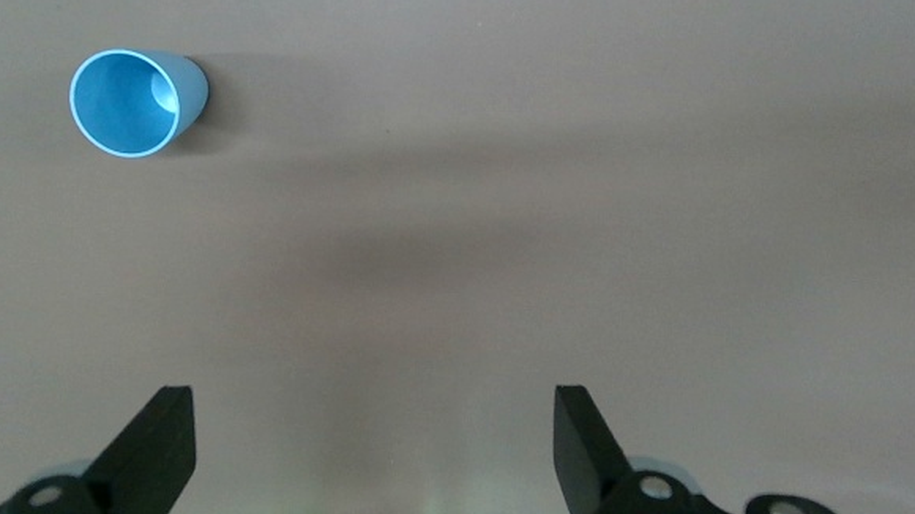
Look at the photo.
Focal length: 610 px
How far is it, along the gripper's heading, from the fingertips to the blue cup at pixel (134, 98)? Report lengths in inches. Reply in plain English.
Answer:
Ignoring sideways offset, the blue cup at pixel (134, 98) is ahead of the fingertips along the gripper's pointing direction by 14.0 inches.
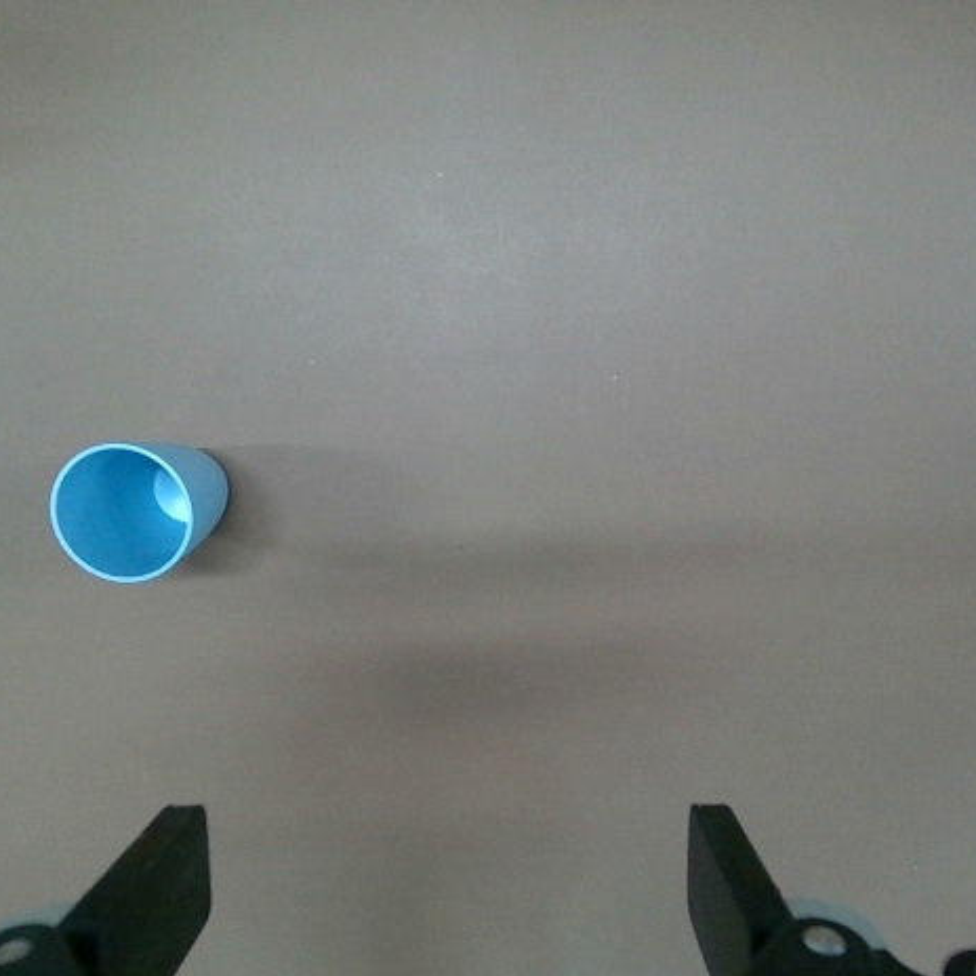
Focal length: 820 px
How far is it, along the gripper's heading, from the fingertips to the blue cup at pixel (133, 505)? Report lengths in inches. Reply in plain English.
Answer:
Ignoring sideways offset, the blue cup at pixel (133, 505) is ahead of the fingertips along the gripper's pointing direction by 14.4 inches.
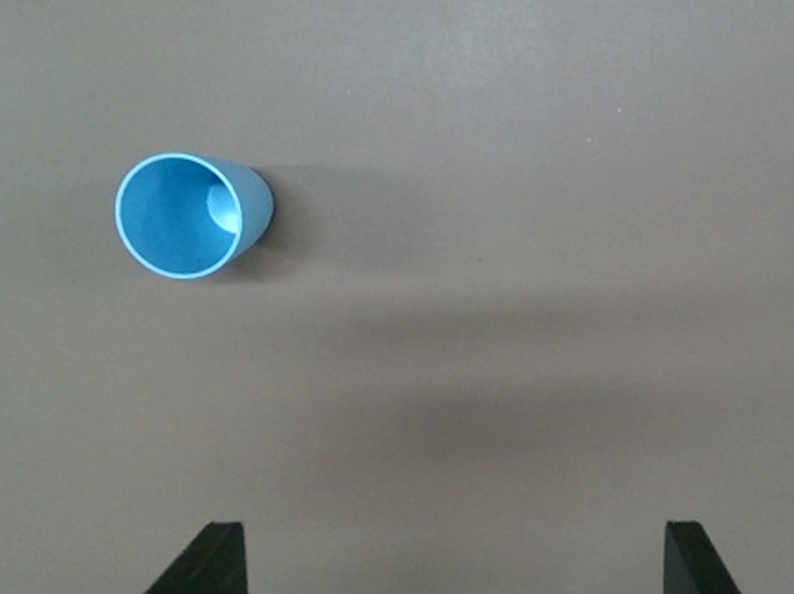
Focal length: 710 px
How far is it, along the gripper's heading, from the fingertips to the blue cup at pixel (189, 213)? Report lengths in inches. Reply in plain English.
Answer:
Ignoring sideways offset, the blue cup at pixel (189, 213) is ahead of the fingertips along the gripper's pointing direction by 14.0 inches.
